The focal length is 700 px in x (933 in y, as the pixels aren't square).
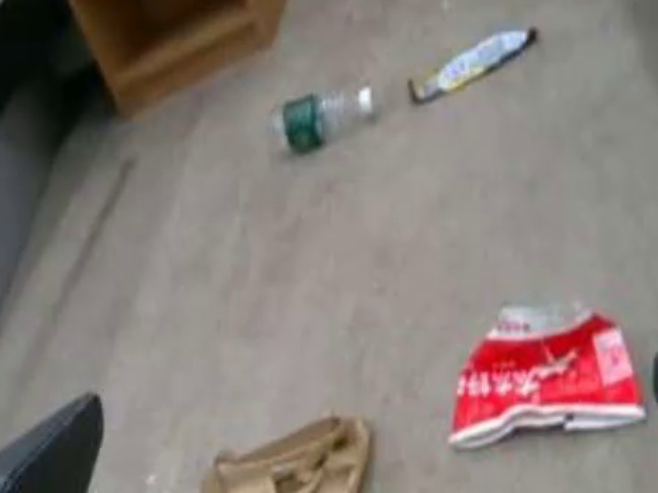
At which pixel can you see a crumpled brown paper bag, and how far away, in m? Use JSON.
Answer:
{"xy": [290, 482], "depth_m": 0.654}

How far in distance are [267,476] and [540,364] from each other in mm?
264

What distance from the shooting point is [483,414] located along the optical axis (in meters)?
0.62

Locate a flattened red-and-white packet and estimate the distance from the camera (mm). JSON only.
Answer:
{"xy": [540, 376], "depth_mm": 620}

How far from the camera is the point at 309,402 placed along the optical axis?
75.9 cm

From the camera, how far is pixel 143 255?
116.8 centimetres

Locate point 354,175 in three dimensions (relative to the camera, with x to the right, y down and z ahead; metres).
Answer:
(0.038, -0.078, 1.046)

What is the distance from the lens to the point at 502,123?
96.7 centimetres

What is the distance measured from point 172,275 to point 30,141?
2.233 ft

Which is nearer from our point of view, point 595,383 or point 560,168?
point 595,383

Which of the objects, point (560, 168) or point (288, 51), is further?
point (288, 51)

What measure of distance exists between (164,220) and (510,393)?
2.502ft

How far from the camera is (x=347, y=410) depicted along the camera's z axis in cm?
72.8

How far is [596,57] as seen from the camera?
97.2 cm

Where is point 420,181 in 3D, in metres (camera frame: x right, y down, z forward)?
(0.125, -0.065, 0.958)

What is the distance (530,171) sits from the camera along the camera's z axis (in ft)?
2.84

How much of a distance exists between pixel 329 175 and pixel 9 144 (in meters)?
0.78

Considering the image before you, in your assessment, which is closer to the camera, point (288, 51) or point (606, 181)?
point (606, 181)

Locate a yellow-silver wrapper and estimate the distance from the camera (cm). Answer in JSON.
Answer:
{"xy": [474, 62], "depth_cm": 108.9}

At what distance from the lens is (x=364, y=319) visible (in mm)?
816
